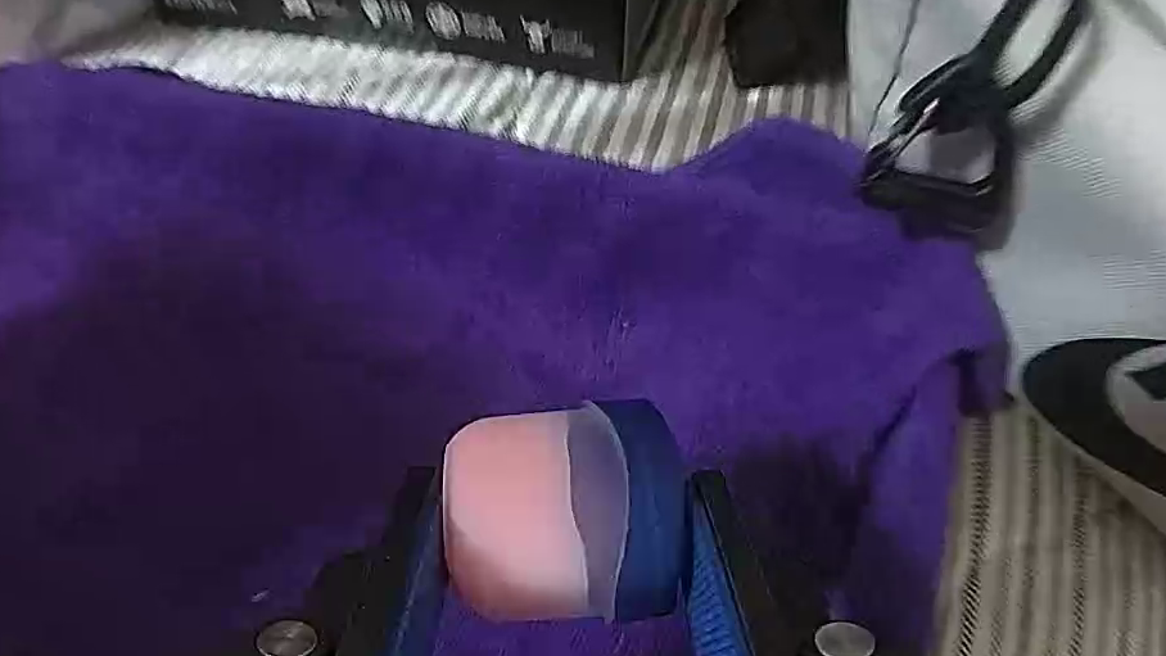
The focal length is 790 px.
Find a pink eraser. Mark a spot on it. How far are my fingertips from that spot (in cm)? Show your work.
Where the fingertips would meet: pixel (574, 510), depth ≈ 12.9 cm
Pink eraser: pixel (532, 485), depth ≈ 11.1 cm
Ahead = object depth − fingertip depth = 11.1 − 12.9 = -1.8 cm
Right of the fingertips ≈ -0.6 cm
Down from the fingertips ≈ -0.9 cm
Straight-line distance = √(ahead² + right² + down²) = √((-1.8)² + (-0.6)² + (-0.9)²) = 2.1 cm
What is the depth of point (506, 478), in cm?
11.2
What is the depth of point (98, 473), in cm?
17.7
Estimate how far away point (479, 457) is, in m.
0.114
